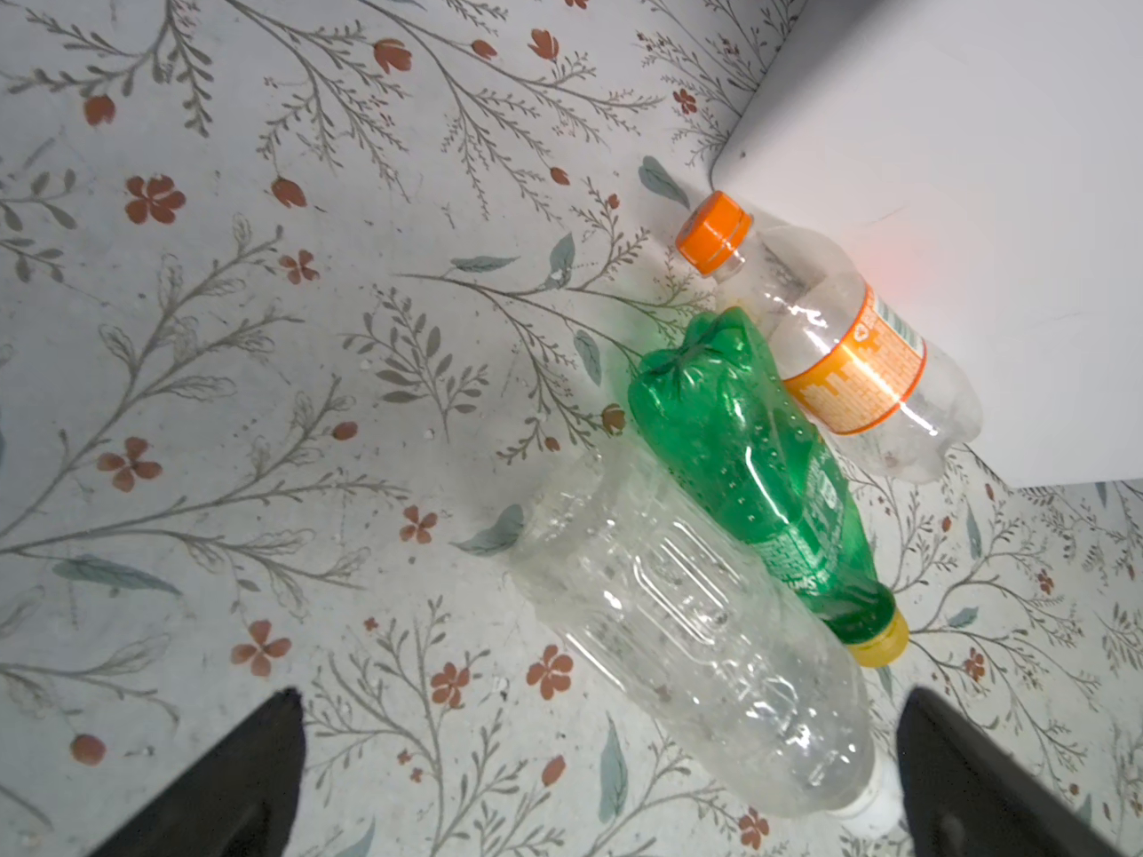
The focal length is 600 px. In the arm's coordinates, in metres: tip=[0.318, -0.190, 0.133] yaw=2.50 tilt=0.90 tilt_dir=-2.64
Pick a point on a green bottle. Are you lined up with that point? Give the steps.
Green bottle: pixel (718, 419)
Where the gripper would land if lowered straight down: (420, 666)
Gap right in the picture ~ 0.090 m
Gap up in the picture ~ 0.077 m
Picture right, in the arm's axes = (cos(yaw), sin(yaw)) = (cos(2.50), sin(2.50)) = (-0.801, 0.598)
Picture up, in the arm's axes = (-sin(yaw), cos(yaw)) = (-0.598, -0.801)
Move = gap right * picture right + gap up * picture up = 0.090 * (-0.801, 0.598) + 0.077 * (-0.598, -0.801) = (-0.118, -0.008) m
Goal = tip + move = (0.318, -0.190) + (-0.118, -0.008) = (0.200, -0.198) m
Distance to move = sqrt((-0.118)**2 + (-0.008)**2) = 0.118 m
Lined up (within 0.02 m)? 0.118 >= 0.02, so no
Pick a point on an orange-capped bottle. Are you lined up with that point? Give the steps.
Orange-capped bottle: pixel (896, 404)
Where the gripper would land if lowered straight down: (420, 666)
Gap right in the picture ~ 0.181 m
Gap up in the picture ~ 0.093 m
Picture right, in the arm's axes = (cos(yaw), sin(yaw)) = (cos(2.50), sin(2.50)) = (-0.801, 0.598)
Picture up, in the arm's axes = (-sin(yaw), cos(yaw)) = (-0.598, -0.801)
Move = gap right * picture right + gap up * picture up = 0.181 * (-0.801, 0.598) + 0.093 * (-0.598, -0.801) = (-0.201, 0.034) m
Goal = tip + move = (0.318, -0.190) + (-0.201, 0.034) = (0.117, -0.156) m
Distance to move = sqrt((-0.201)**2 + 0.034**2) = 0.204 m
Lined up (within 0.02 m)? 0.204 >= 0.02, so no
